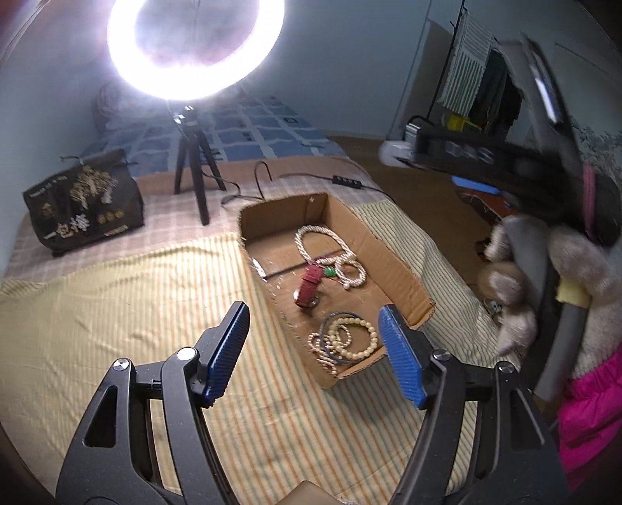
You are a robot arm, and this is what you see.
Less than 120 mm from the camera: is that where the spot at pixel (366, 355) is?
no

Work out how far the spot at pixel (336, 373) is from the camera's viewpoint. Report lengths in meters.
I'd say 0.244 m.

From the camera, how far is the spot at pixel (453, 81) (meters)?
It's roughly 1.291 m from the lens.

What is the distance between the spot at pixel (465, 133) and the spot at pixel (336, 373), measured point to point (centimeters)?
It comes to 25.7 cm.

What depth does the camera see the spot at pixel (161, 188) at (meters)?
The depth is 0.438 m.

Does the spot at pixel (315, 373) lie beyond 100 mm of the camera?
yes

